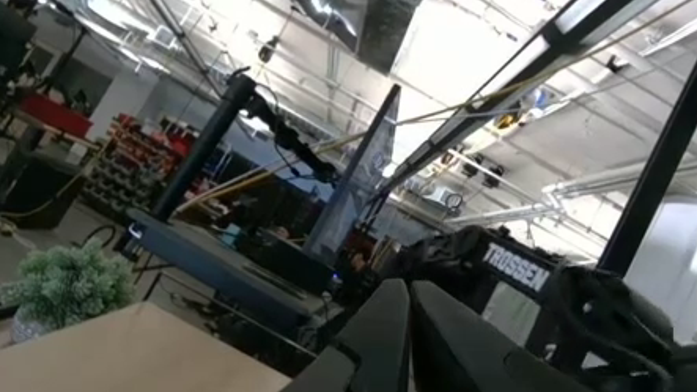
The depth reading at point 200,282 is 1.0 m.
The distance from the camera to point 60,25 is 4.0 m.
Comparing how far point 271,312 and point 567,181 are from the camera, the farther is point 567,181.
